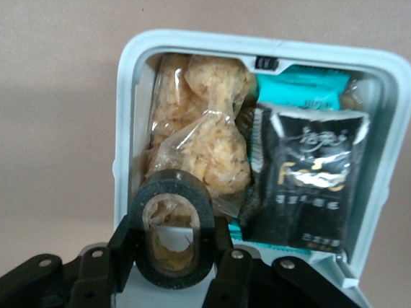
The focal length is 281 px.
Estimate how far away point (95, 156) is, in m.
0.272
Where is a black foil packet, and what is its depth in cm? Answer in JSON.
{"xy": [308, 179], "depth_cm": 16.0}
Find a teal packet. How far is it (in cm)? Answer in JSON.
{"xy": [298, 88], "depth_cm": 17.0}
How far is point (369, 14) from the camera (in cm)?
23.8
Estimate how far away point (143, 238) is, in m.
0.143
